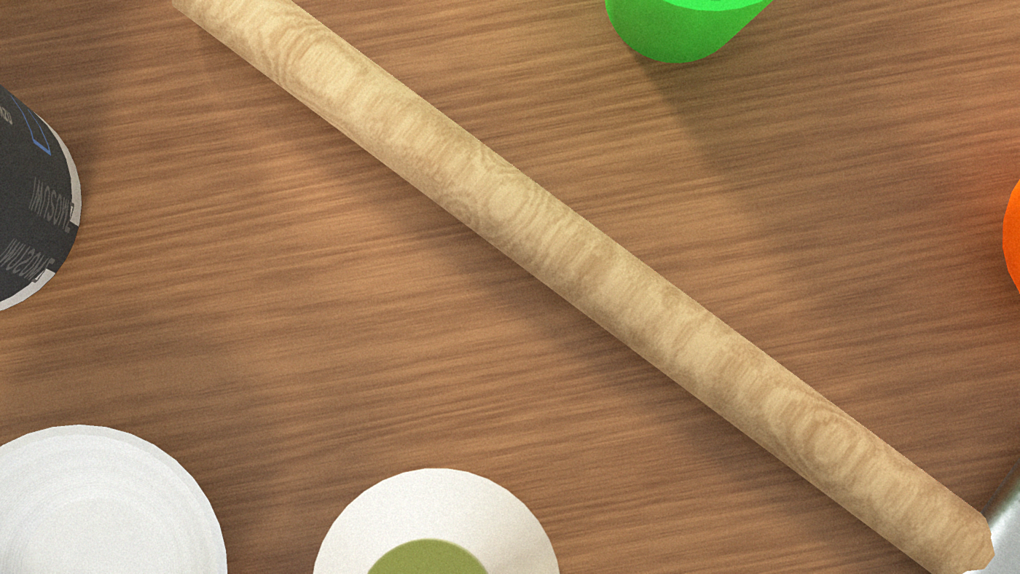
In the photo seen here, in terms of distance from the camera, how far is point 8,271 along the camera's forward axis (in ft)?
1.744

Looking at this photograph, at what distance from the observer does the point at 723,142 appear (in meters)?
0.584

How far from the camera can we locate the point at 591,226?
561 mm

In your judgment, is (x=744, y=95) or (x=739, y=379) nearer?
(x=739, y=379)

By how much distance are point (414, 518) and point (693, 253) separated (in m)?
0.201

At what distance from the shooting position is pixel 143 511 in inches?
22.17

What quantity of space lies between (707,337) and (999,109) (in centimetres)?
13.2

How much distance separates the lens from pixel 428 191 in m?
0.563

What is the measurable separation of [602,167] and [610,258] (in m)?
0.042

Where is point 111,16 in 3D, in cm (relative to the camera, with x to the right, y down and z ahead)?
(-13.4, -9.1, 58.7)

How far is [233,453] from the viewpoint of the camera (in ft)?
1.870

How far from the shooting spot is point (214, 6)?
563 mm

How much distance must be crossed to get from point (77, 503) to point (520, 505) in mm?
195

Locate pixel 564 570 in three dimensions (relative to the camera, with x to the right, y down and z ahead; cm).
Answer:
(1.8, 9.2, 56.6)

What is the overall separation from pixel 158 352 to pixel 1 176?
0.351 feet

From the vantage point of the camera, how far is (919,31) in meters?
0.588

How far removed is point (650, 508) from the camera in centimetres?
56.9

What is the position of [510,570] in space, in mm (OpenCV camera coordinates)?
(0, 66, 407)

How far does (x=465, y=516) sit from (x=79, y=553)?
0.657ft
